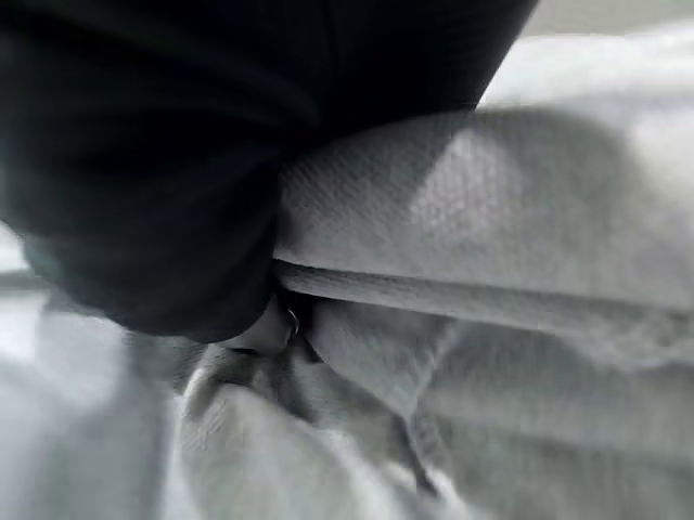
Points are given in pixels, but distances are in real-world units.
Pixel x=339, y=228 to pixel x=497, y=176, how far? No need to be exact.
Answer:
Close to 3 cm.
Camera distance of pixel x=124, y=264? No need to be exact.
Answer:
Estimated at 7 cm.
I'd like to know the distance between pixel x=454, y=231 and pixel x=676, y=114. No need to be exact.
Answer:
It's about 4 cm.
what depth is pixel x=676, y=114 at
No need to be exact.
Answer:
I'd estimate 6 cm.
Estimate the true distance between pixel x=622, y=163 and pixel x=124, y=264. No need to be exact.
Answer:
About 10 cm.
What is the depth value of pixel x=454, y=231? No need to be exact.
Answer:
Around 7 cm.
